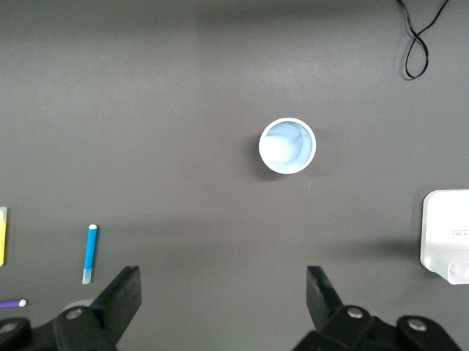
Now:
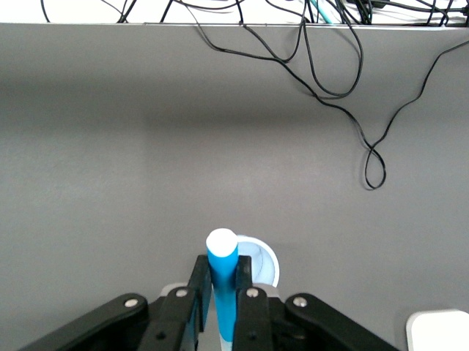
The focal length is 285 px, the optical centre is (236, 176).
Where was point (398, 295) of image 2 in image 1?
[421, 175]
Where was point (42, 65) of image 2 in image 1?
out of view
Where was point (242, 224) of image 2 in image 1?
[285, 112]
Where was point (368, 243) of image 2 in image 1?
[400, 130]
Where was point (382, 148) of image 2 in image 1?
[428, 36]
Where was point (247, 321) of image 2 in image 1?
on the gripper
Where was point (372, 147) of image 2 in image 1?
[417, 35]
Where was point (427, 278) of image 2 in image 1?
[452, 161]
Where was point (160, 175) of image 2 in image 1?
[212, 69]
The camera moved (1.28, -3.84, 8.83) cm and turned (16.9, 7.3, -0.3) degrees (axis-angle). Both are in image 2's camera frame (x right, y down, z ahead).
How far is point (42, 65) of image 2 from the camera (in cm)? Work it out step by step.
Same point in image 1: out of view, so can't triangulate
Estimated depth ≈ 47.5 cm
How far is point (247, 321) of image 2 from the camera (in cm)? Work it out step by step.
Same point in image 1: it moves with the camera, so can't triangulate
Estimated depth ≈ 9.2 cm
